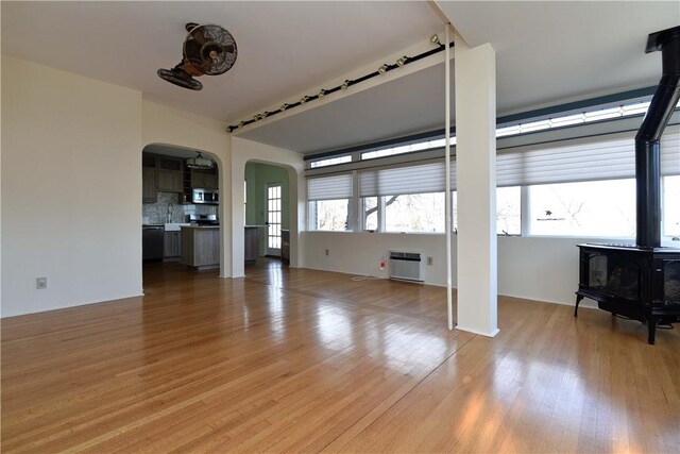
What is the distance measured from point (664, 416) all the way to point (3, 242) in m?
5.63

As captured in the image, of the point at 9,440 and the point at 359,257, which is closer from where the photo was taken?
the point at 9,440

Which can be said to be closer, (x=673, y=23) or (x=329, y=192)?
(x=673, y=23)

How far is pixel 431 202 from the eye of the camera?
5.15m

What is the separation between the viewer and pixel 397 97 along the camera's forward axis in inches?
149

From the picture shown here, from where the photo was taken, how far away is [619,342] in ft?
8.37

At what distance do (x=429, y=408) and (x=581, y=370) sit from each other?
1.25 m

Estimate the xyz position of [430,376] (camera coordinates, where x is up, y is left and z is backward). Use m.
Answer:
(-0.98, -0.60, -1.99)

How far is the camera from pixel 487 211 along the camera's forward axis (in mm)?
2689

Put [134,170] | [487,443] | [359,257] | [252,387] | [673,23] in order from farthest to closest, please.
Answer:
[359,257] → [134,170] → [673,23] → [252,387] → [487,443]

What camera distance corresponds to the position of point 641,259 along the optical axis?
265 cm

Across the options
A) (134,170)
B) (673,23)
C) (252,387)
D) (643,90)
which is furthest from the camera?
(134,170)

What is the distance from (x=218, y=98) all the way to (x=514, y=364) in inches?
183

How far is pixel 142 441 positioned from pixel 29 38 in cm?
386

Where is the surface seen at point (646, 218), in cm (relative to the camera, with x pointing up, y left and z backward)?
(8, -283, -279)

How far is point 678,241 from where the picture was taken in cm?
312

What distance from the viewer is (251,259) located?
733cm

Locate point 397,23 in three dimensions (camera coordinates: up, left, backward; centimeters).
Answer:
(181, -52, -269)

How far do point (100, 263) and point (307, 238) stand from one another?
3813 millimetres

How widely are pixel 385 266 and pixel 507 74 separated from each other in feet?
11.2

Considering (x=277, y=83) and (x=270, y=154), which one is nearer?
(x=277, y=83)

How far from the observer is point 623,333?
2.77 meters

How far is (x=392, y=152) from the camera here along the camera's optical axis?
18.4ft
